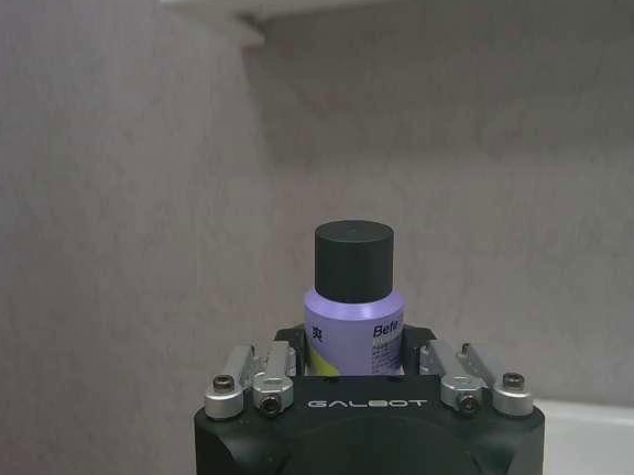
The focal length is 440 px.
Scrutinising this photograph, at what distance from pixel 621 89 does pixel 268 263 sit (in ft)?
1.234

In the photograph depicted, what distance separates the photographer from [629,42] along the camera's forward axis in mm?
351

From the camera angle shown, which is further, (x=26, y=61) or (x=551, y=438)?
(x=26, y=61)

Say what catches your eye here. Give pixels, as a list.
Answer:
- black cap (354, 264)

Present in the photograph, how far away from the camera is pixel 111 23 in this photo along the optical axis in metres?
0.499

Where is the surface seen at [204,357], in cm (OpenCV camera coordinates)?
(-14.2, 15.2, 54.9)

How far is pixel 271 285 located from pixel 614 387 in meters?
0.361

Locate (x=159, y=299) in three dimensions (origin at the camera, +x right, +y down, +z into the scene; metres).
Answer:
(-0.199, 0.078, 0.551)

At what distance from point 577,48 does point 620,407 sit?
33.4 cm

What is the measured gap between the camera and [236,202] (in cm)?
49.2

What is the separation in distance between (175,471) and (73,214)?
14.65 inches

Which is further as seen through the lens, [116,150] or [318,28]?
[116,150]

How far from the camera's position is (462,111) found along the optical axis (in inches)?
15.79

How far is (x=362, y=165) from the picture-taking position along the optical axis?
1.442 ft

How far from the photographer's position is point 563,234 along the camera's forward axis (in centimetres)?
39.4

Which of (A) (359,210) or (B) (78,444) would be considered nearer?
(A) (359,210)

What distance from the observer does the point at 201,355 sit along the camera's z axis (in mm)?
549

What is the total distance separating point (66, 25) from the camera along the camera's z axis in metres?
0.516
